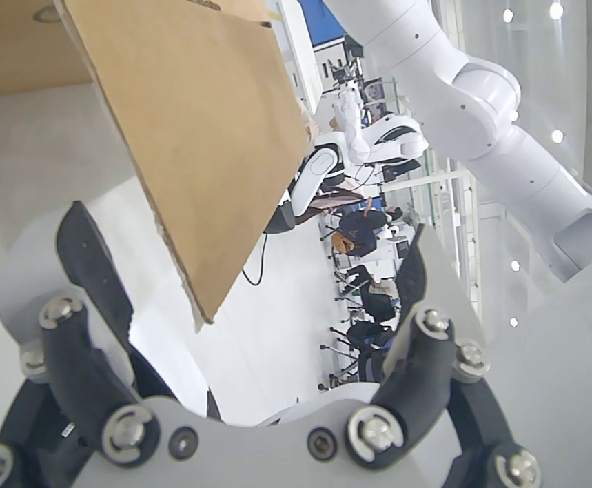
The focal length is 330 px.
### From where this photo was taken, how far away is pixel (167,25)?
12.2cm

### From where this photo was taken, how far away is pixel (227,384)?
175.7cm

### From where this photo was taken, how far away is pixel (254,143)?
19.3cm

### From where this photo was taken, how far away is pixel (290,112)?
29.4cm

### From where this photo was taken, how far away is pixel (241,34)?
20.9cm

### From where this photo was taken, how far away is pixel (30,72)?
16.5cm

